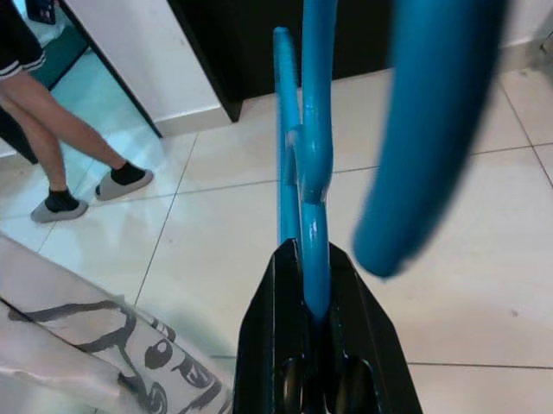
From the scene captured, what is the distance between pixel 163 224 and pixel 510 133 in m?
1.091

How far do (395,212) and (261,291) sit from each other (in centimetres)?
3.7

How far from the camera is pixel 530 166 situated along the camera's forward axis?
88.2 cm

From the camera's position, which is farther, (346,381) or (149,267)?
(149,267)

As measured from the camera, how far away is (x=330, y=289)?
74 millimetres

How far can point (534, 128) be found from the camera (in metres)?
0.936

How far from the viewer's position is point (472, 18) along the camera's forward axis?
5.3cm

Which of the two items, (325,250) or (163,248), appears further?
(163,248)

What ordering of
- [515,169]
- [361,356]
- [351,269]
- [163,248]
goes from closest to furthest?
[361,356]
[351,269]
[515,169]
[163,248]

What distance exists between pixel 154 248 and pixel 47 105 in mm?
553

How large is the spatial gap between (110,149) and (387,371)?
136.1cm

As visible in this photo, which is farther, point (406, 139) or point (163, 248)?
point (163, 248)

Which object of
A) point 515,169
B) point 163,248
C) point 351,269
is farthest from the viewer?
point 163,248

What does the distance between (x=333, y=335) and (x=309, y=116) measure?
46 millimetres

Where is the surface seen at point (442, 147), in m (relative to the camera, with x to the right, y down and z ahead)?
(0.038, -0.013, 0.078)

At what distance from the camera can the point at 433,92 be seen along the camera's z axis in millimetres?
70

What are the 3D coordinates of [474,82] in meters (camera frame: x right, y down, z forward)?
(0.036, -0.022, 0.063)

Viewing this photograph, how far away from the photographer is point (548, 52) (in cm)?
103.4

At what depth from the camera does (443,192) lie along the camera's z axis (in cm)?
8.7

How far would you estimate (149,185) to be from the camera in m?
1.363

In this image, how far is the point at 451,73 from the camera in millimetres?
63

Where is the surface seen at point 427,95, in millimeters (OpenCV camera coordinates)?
(31, -22, 72)
